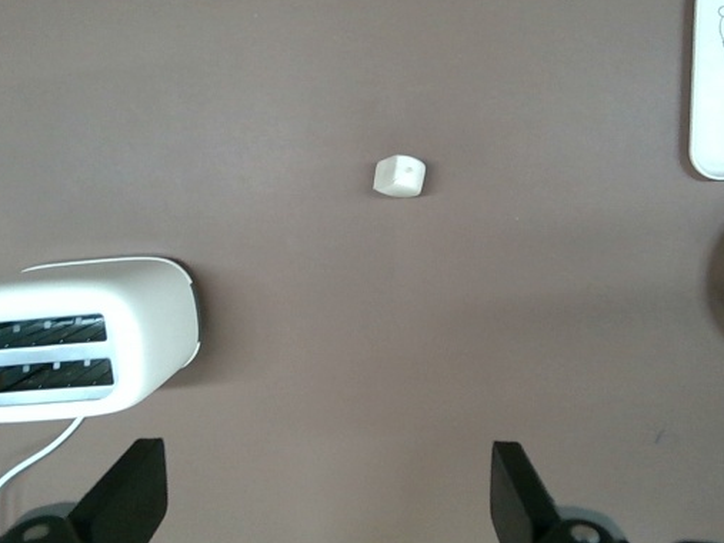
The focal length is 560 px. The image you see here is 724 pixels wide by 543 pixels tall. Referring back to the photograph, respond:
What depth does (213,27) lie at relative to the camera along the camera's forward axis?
601 millimetres

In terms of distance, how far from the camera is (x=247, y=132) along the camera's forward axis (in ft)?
2.025

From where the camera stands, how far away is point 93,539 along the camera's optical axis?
0.115m

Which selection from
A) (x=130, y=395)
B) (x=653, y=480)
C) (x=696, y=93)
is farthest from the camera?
(x=653, y=480)

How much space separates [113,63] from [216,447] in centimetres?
46.2

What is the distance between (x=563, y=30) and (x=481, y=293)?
30.0 centimetres

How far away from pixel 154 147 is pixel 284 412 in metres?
0.342

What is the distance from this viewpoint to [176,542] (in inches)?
27.43

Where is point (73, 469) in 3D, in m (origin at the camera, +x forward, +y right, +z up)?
(0.685, -0.358, -0.246)

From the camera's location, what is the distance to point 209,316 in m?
0.651

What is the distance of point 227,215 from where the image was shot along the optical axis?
632mm

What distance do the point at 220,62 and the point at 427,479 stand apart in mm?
542

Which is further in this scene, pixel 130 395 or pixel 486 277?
pixel 486 277

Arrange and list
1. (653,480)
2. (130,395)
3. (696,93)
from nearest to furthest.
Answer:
(130,395), (696,93), (653,480)

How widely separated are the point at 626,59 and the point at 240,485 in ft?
2.180

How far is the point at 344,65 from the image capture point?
1.980 ft

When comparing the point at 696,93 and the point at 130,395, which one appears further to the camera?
the point at 696,93

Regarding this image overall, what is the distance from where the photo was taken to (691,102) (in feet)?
1.962

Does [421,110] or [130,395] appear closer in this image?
[130,395]

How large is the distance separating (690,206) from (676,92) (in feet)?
0.417

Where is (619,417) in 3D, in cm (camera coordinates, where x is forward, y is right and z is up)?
(65.5, 30.5, -17.4)

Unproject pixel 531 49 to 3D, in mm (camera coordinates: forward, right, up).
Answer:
(595, 185, 241)

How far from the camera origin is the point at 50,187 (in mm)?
633
